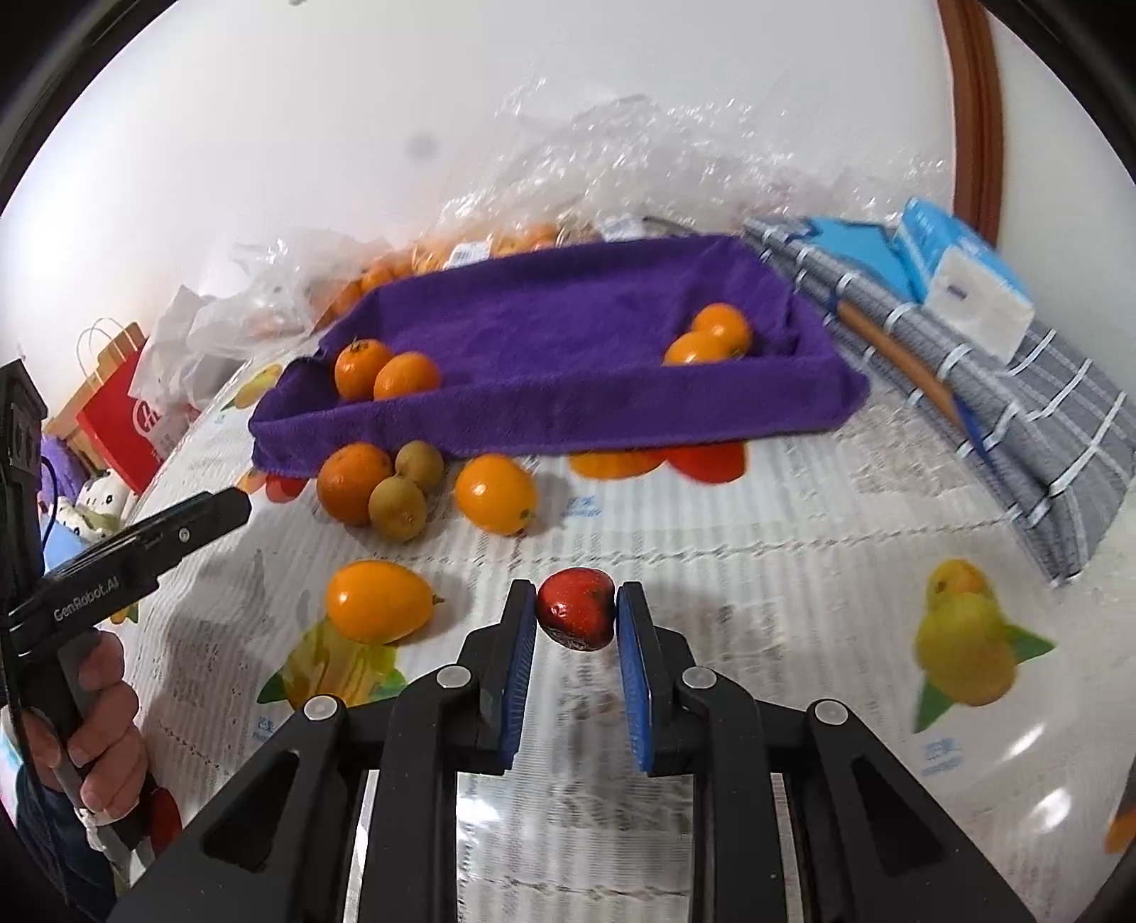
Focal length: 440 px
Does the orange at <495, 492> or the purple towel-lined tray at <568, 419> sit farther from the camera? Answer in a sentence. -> Comparing how far the orange at <495, 492> and the purple towel-lined tray at <568, 419> are from the camera, the farther is the purple towel-lined tray.
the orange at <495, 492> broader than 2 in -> No.
